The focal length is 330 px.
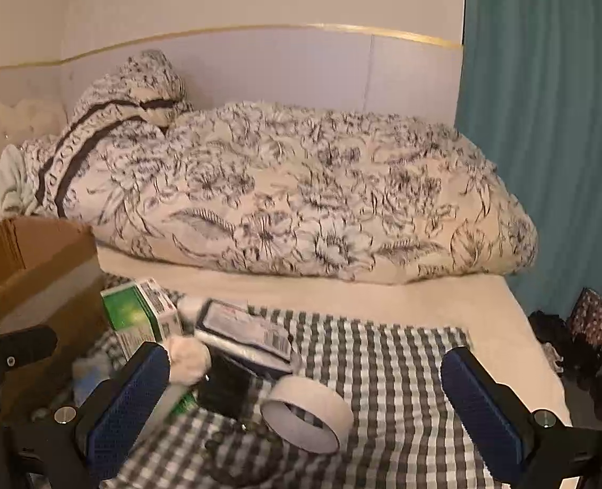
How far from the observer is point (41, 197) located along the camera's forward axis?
0.577 m

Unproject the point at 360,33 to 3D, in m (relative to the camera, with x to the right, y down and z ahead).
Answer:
(0.211, -0.769, 0.997)

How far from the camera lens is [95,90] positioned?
803 millimetres

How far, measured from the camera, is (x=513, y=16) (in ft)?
2.671

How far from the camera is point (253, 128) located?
2.376 ft

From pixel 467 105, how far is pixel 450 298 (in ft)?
2.879

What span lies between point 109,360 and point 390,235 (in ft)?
1.517

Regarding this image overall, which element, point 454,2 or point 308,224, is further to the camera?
point 454,2

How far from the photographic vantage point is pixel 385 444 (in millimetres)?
251

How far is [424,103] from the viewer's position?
1045mm

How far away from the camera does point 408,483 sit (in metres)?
0.224

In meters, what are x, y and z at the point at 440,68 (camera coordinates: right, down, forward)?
(0.495, -0.635, 0.974)

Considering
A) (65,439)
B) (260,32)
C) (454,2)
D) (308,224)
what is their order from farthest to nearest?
(260,32) → (454,2) → (308,224) → (65,439)

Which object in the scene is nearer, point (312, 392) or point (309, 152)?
point (312, 392)

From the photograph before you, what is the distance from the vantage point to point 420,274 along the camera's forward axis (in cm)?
53.6

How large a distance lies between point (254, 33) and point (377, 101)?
0.552 m

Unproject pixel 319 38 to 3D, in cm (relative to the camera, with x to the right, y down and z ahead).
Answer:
(6.5, -76.2, 104.0)

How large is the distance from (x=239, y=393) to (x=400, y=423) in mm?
165

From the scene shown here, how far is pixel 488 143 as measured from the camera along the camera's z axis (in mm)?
1066

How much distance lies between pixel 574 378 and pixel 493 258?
1.034 meters

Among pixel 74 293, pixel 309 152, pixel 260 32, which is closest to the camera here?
pixel 74 293

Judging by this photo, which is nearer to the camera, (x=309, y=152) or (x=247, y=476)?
(x=247, y=476)

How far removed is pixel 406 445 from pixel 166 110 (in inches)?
39.65
